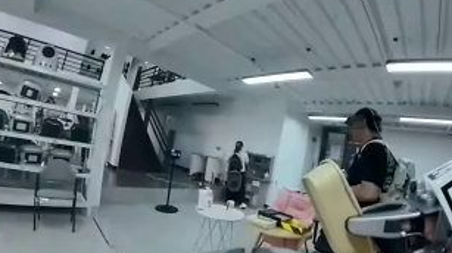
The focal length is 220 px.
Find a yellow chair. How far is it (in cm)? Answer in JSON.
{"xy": [330, 205], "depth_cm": 31.7}
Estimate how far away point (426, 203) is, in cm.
24.3
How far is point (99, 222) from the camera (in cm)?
257.7
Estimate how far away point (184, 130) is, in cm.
578.8
